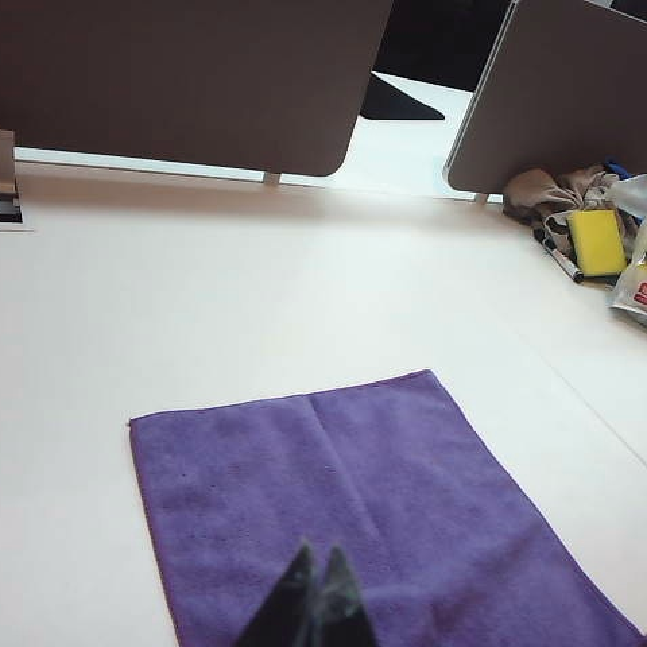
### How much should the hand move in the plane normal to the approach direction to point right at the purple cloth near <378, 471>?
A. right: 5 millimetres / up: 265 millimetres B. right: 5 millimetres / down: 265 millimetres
B. right: 5 millimetres / down: 265 millimetres

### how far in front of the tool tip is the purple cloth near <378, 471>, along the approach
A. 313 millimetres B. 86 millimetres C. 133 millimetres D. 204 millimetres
A. 313 millimetres

